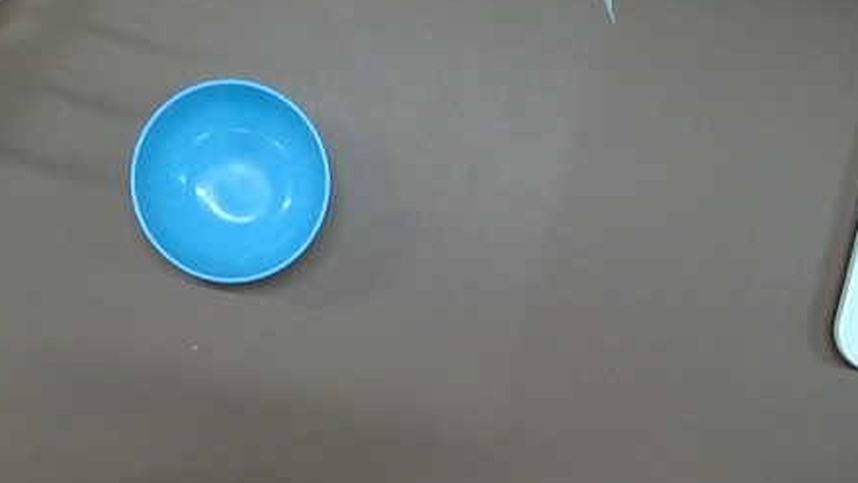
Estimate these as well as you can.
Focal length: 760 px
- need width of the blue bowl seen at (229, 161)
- 13.3 cm
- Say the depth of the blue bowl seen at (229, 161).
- 53.9 cm
